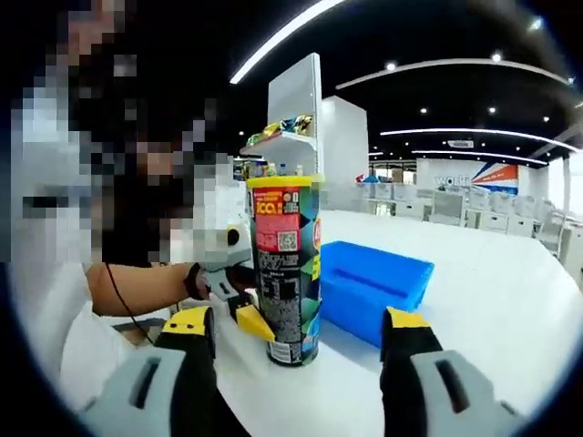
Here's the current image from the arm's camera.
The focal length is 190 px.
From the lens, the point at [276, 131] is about one hundred twenty centimetres away.
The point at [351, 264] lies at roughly forty-one centimetres from the camera.
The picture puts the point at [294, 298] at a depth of sixteen centimetres.
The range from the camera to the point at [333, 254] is forty-three centimetres.
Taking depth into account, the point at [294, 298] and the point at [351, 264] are twenty-seven centimetres apart.
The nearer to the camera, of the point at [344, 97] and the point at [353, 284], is the point at [353, 284].
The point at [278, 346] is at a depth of seventeen centimetres.
